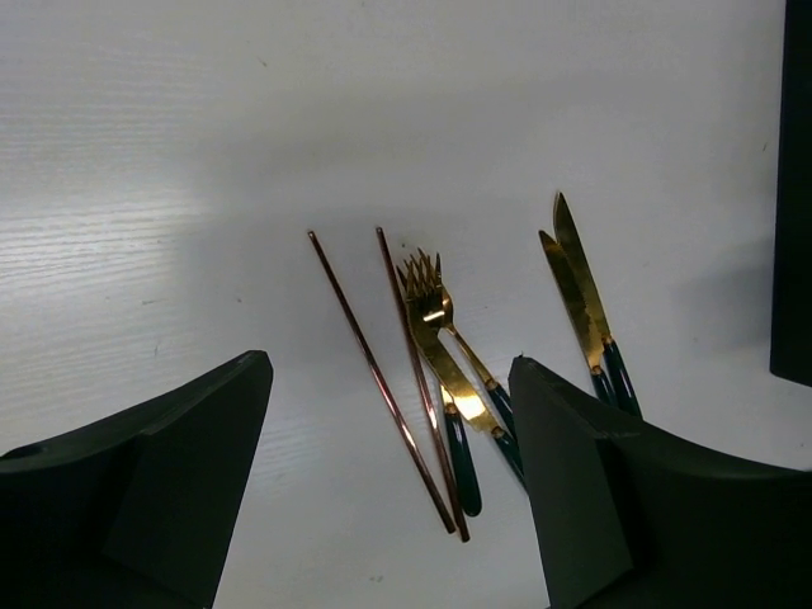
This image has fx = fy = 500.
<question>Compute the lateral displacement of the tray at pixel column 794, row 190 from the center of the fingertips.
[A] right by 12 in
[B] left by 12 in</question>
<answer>[A] right by 12 in</answer>
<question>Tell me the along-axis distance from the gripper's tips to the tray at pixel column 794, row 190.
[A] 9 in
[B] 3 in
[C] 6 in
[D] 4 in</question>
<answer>[A] 9 in</answer>
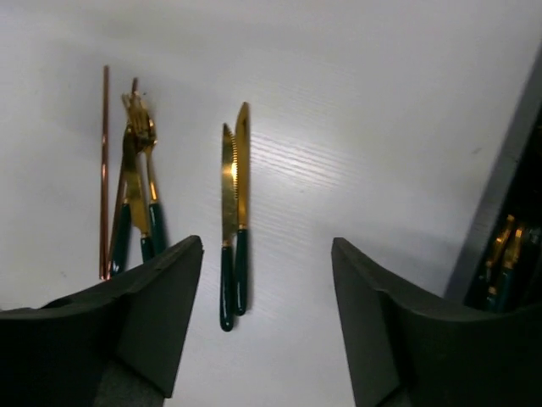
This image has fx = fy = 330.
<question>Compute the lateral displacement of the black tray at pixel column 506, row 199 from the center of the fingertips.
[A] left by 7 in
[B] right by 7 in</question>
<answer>[B] right by 7 in</answer>
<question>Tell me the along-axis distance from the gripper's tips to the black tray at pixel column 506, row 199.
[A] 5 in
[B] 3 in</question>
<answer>[B] 3 in</answer>
